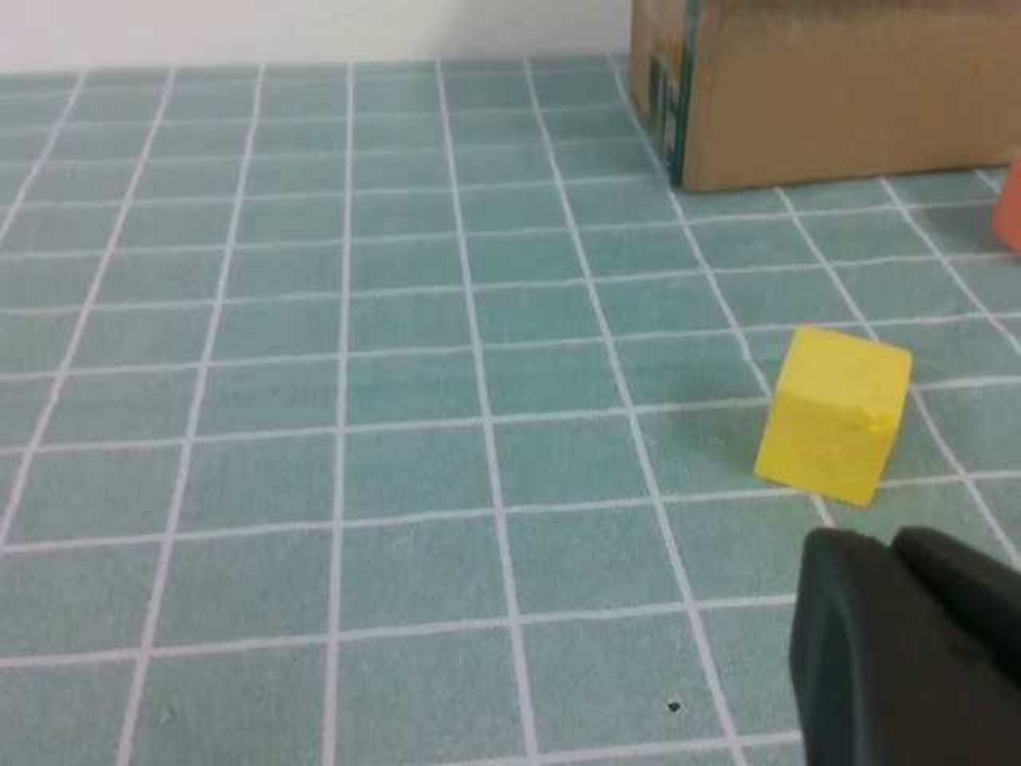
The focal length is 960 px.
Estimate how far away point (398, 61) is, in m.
0.550
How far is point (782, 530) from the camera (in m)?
0.286
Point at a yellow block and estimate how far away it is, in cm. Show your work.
Location: (841, 386)
Edges: (813, 492), (857, 339)
Span in pixels = √((857 − 813)² + (492 − 339)²) = 159 px
Actual span ≈ 4.8 cm
Distance = focal length × actual span / span in pixels = 960 × 4.8 / 159 = 29.0 cm
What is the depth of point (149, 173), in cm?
45.7
